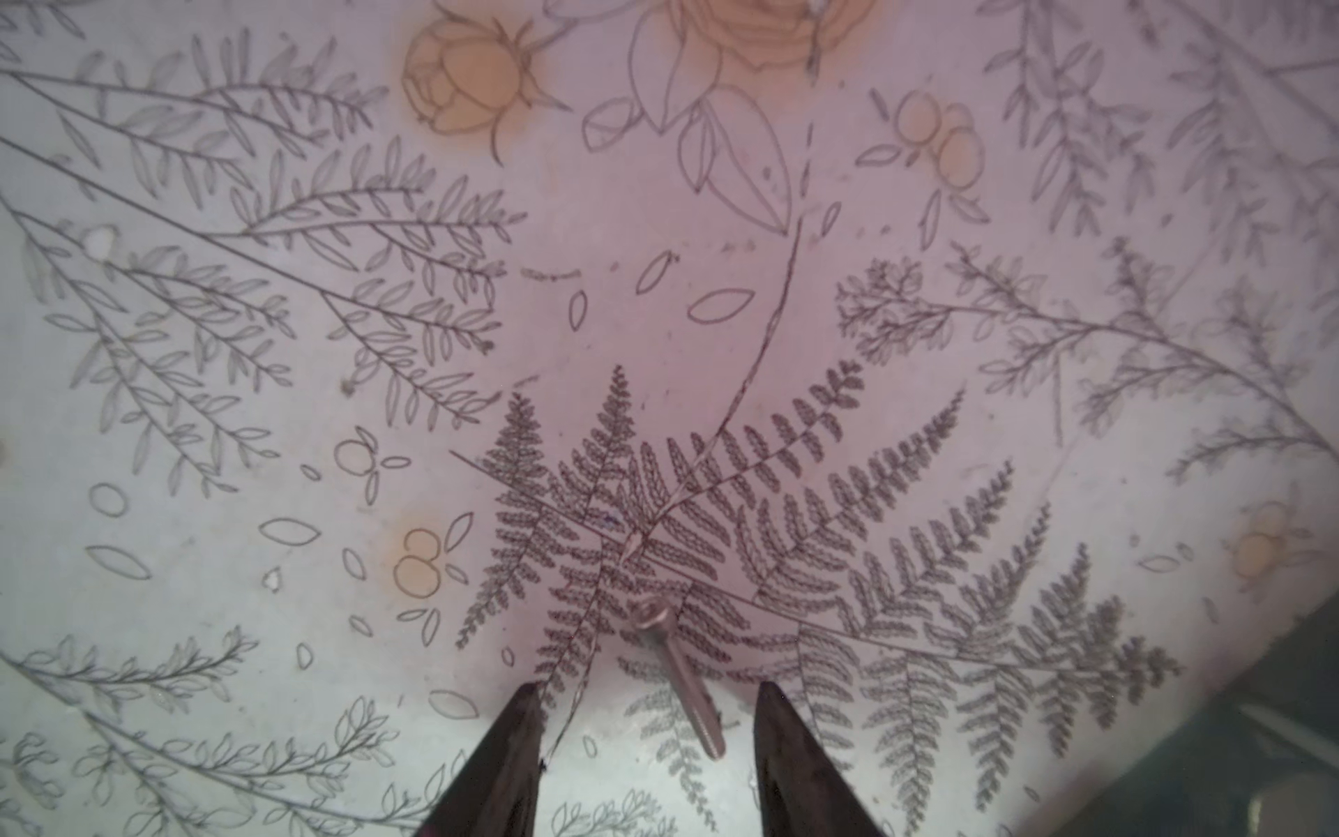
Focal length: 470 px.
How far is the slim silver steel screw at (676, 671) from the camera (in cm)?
10.4
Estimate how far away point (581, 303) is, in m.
0.085
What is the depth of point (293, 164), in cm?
7.8
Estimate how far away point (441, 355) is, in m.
0.085
